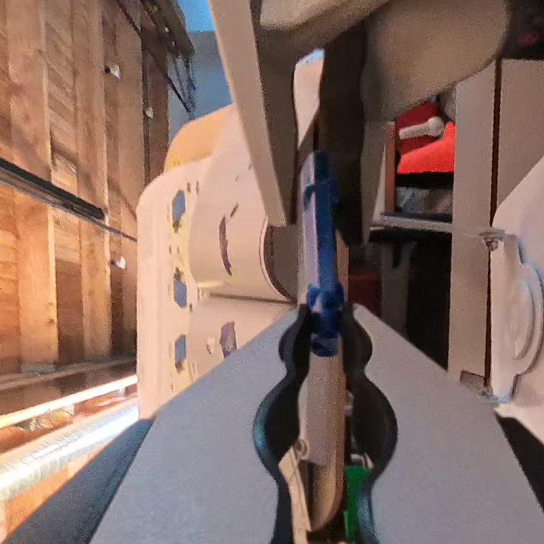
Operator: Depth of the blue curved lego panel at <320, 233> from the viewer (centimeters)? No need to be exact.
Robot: It's roughly 16 cm from the lens.
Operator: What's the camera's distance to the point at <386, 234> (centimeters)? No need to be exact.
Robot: It's about 150 cm away.
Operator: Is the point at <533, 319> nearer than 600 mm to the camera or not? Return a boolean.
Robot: True
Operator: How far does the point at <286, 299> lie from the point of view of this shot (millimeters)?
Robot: Its depth is about 378 mm.
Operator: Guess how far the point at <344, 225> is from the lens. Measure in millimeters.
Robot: 186 mm or so.
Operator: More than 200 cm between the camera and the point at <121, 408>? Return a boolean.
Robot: True
